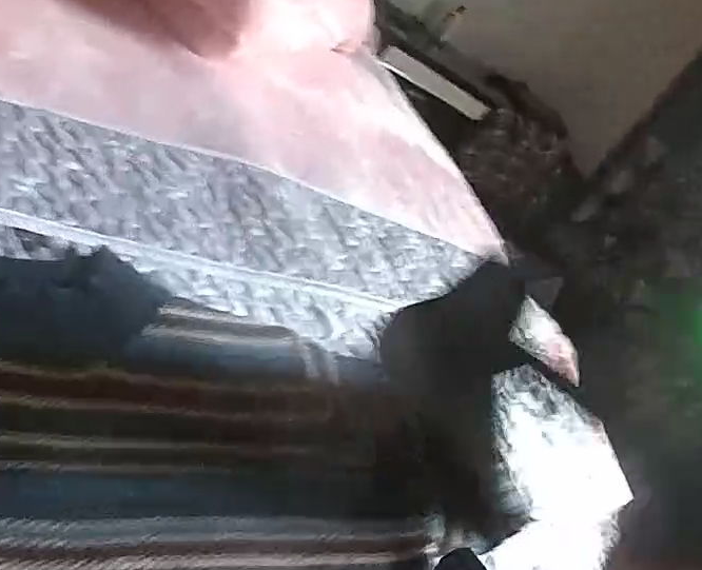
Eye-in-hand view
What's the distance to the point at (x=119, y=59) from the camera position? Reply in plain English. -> The distance from the camera to the point at (x=119, y=59) is 0.62 meters.
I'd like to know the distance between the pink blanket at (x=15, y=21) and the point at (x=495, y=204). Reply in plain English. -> The actual distance between the pink blanket at (x=15, y=21) and the point at (x=495, y=204) is close to 2.01 meters.
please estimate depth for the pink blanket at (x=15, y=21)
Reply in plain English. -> The image puts the pink blanket at (x=15, y=21) at a depth of 0.56 meters.
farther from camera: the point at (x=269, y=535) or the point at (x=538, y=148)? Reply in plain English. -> Of the point at (x=269, y=535) and the point at (x=538, y=148), the camera is farther from the point at (x=538, y=148).
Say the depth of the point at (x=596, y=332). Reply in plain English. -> The point at (x=596, y=332) appears at a camera distance of 2.41 meters.
